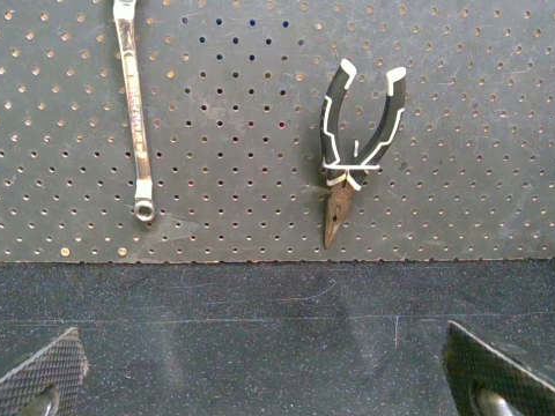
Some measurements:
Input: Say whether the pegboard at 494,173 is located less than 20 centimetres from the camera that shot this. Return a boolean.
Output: false
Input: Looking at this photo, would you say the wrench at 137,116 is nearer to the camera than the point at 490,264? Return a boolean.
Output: true
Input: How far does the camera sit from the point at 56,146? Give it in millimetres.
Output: about 301 millimetres
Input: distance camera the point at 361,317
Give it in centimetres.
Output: about 31.0 centimetres
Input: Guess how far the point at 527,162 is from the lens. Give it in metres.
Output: about 0.353 metres
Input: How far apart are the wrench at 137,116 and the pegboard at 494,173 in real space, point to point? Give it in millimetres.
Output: about 319 millimetres
